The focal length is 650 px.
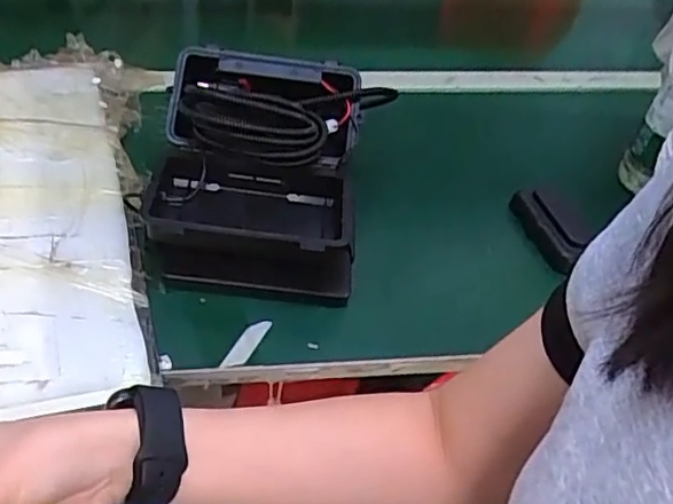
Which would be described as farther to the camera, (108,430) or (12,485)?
(108,430)

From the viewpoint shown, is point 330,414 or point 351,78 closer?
point 330,414

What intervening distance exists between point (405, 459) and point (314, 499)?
2.20 inches

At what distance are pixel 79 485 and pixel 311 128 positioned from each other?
14.47 inches

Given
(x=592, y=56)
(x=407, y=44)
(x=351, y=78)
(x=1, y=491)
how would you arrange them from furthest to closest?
(x=592, y=56)
(x=407, y=44)
(x=351, y=78)
(x=1, y=491)

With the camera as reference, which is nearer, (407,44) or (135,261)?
(135,261)

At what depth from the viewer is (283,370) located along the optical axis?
1.681ft

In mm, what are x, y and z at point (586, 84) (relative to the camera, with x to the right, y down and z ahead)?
(303, -205, 839)

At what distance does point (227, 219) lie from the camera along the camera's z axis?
582 millimetres

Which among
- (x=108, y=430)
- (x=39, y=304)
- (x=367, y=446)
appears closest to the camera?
(x=108, y=430)

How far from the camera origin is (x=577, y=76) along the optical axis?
84.6 cm

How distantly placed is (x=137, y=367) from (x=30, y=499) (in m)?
0.198

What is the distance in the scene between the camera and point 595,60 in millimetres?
1440

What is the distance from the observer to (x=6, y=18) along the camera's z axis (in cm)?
96.8

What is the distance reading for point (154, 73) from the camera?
0.746m

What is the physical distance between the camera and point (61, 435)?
302 mm

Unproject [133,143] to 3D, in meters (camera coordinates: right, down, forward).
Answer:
(-0.209, -0.112, 0.656)

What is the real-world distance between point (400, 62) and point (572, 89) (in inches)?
15.74

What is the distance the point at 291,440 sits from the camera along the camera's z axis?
0.366m

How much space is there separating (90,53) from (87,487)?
560 mm

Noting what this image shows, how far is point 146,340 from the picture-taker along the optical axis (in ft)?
1.631

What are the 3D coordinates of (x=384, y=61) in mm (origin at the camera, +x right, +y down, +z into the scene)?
(81, -332, 1158)

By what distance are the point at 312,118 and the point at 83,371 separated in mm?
294
